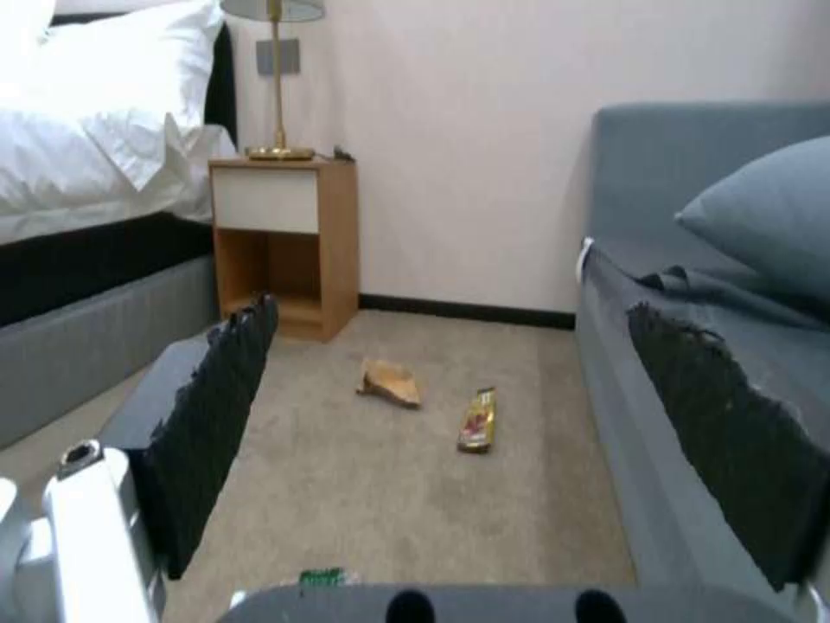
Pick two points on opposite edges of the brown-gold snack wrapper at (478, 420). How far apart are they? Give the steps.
Physical size ≈ 7.4 cm
Opposite edges: (463, 419), (494, 421)
Size in pixels = √((494 - 463)² + (421 - 419)²) = 31 px
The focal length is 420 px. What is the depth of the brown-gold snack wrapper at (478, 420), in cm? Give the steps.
Distance = focal length · physical size / size in pixels = 420 · 7.4 / 31 = 100.3 cm
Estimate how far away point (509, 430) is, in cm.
100.5
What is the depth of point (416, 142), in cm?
154.7
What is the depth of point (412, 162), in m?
1.563
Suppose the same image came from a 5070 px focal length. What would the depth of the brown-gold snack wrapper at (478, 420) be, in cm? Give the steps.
Distance = focal length · physical size / size in pixels = 5070 · 7.4 / 31 = 1210.3 cm
